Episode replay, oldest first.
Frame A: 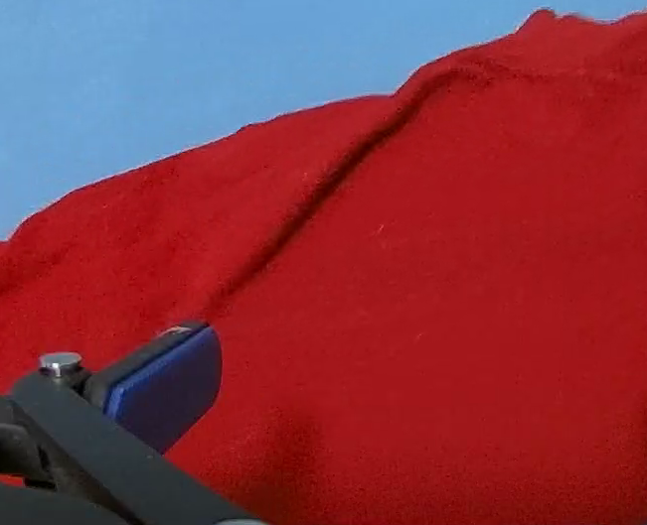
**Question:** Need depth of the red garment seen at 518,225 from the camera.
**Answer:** 22.4 centimeters

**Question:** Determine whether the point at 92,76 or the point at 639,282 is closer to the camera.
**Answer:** The point at 639,282

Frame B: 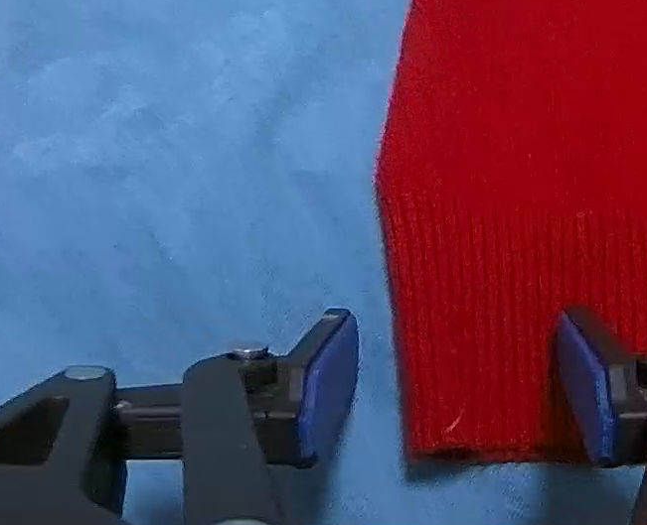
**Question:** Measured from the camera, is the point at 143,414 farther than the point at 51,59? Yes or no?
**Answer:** No

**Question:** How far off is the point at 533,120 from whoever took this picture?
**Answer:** 18.8 centimeters

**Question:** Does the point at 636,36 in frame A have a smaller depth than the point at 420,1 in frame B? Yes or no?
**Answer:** No

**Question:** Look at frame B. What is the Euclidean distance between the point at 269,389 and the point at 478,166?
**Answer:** 9.5 centimeters

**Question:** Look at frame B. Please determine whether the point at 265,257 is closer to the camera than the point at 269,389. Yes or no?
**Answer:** No

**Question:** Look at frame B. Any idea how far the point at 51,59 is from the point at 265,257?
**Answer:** 10.0 centimeters

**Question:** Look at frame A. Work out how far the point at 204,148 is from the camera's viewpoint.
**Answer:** 27.0 centimeters

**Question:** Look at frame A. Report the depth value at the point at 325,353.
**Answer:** 21.4 centimeters

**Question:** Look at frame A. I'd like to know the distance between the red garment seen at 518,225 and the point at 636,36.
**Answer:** 10.2 centimeters

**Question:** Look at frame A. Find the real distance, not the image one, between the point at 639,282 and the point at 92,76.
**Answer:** 23.6 centimeters

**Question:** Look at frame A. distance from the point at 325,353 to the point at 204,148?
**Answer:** 9.8 centimeters

